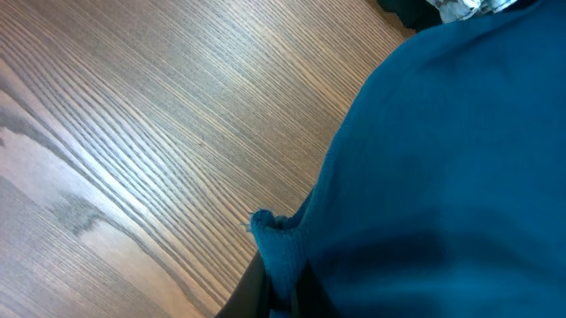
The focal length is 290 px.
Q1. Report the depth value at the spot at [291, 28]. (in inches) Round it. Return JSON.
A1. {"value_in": 10}

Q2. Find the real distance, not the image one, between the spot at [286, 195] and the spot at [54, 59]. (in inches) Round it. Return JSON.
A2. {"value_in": 10}

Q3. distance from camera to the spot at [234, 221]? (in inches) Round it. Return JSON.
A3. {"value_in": 11}

